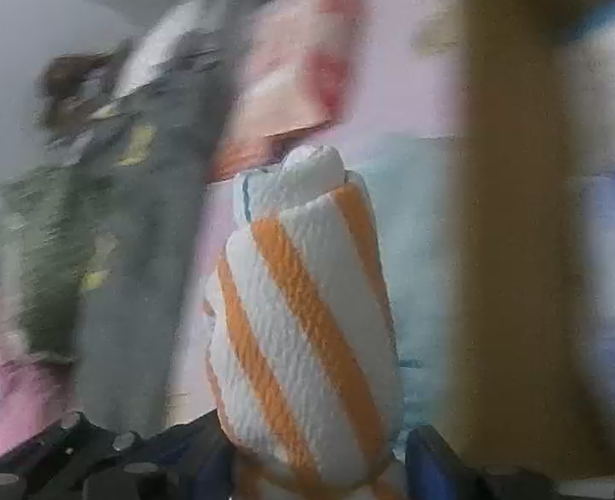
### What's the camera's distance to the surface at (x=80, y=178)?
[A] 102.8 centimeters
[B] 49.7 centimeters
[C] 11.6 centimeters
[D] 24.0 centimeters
[A] 102.8 centimeters

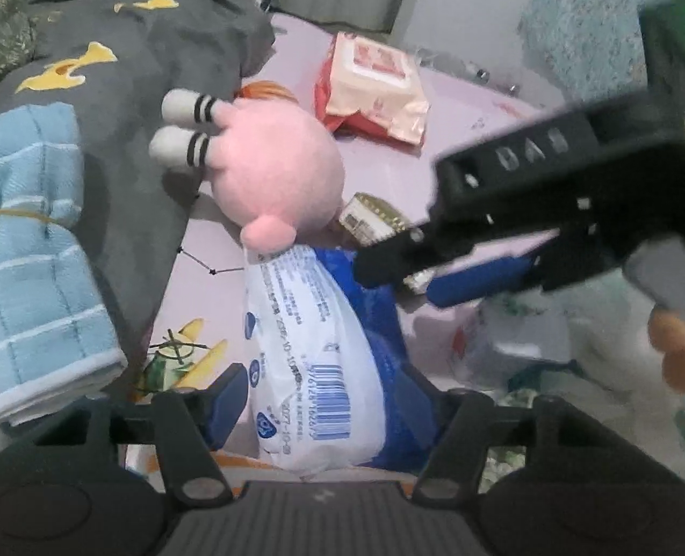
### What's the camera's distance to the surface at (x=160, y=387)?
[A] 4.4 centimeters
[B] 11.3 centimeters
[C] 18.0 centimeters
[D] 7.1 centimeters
[C] 18.0 centimeters

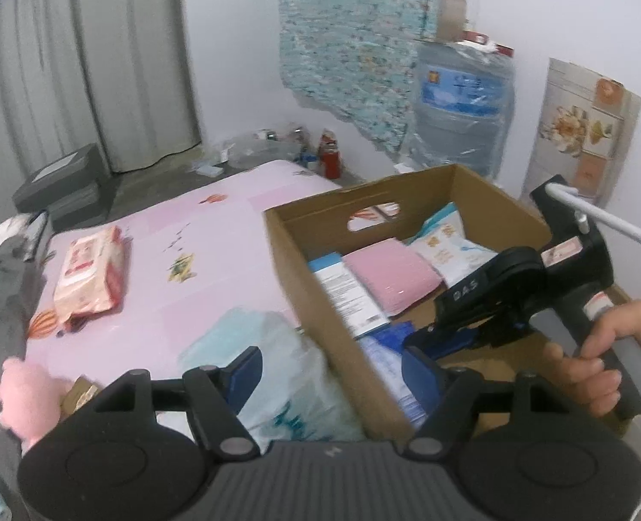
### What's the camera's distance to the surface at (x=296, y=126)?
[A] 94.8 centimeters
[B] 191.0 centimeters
[B] 191.0 centimeters

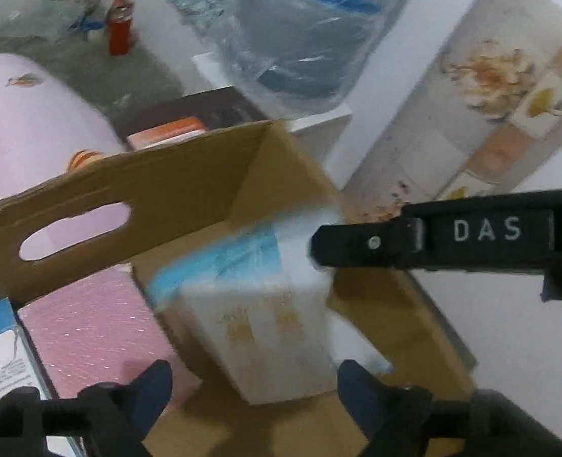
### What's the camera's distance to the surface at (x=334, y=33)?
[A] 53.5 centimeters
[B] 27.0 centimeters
[A] 53.5 centimeters

